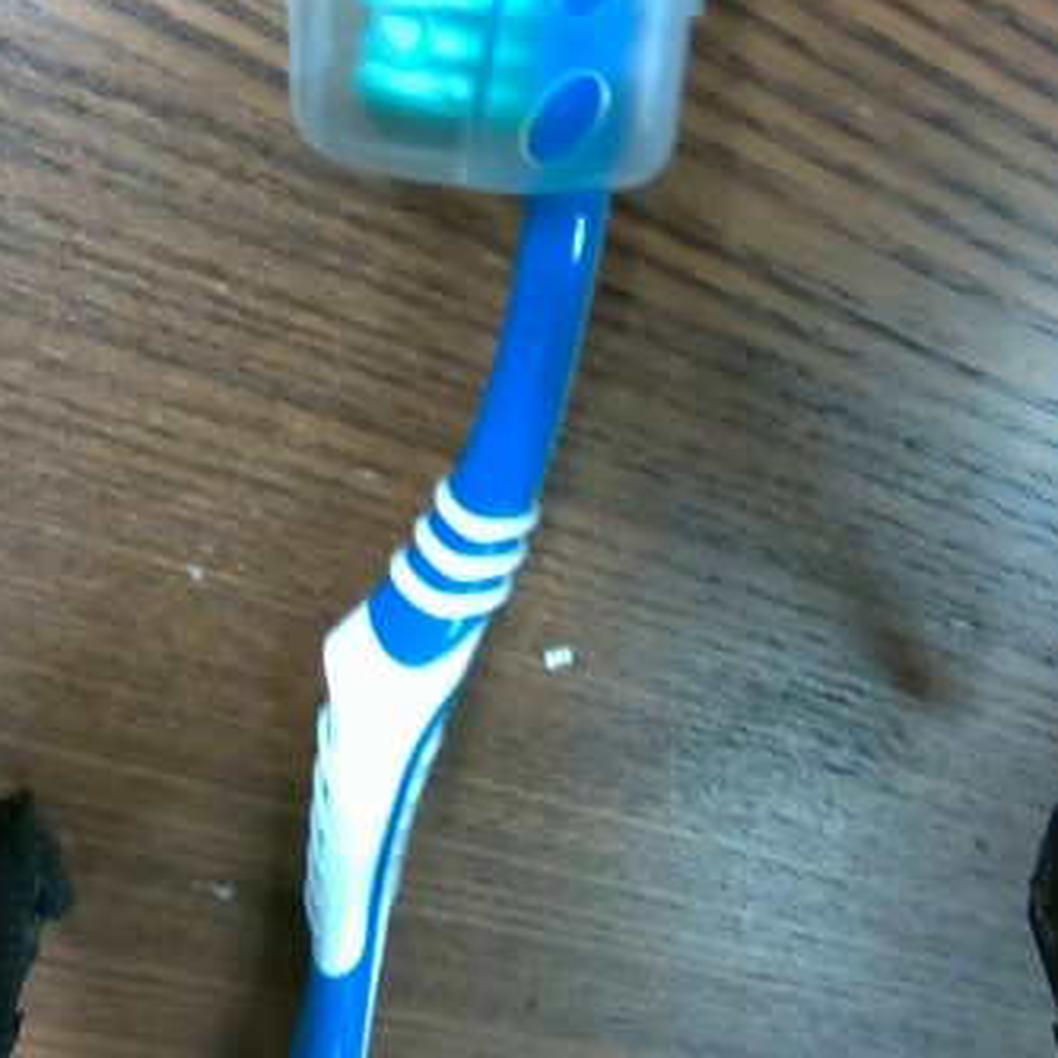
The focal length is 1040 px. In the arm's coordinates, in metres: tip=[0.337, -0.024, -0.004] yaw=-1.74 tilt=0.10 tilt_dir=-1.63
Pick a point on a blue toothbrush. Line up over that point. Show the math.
Blue toothbrush: pixel (490, 27)
Where the gripper would land: (527, 798)
Offset right in the image ≈ -0.004 m
Offset up in the image ≈ 0.069 m
Image right, in the arm's axes = (cos(yaw), sin(yaw)) = (cos(-1.74), sin(-1.74)) = (-0.168, -0.986)
Image up, in the arm's axes = (-sin(yaw), cos(yaw)) = (0.986, -0.168)
Move = offset right · image right + offset up · image up = -0.004 · (-0.168, -0.986) + 0.069 · (0.986, -0.168) = (0.069, -0.008) m
Goal = tip + move = (0.337, -0.024) + (0.069, -0.008) = (0.406, -0.032) m
Distance to move = √(0.069² + (-0.008)²) = 0.069 m
Lined up to begin with (within 0.02 m)? 0.069 ≥ 0.02, so no
